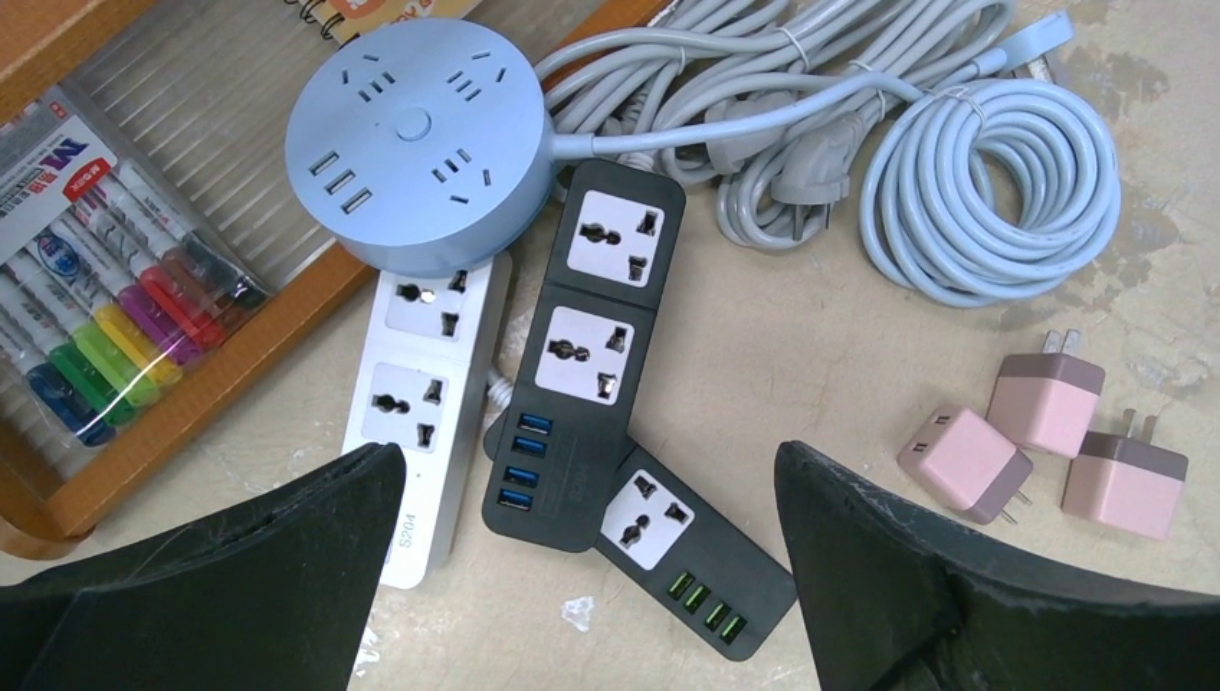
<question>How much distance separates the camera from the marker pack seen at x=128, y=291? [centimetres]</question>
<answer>26.8</answer>
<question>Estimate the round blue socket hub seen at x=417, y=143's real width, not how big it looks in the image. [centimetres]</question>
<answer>10.5</answer>
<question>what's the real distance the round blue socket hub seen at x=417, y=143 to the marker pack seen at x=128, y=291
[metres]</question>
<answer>0.148</answer>
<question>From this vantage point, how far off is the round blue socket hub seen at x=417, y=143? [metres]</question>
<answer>0.246</answer>
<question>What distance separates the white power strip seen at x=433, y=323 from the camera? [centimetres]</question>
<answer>26.9</answer>
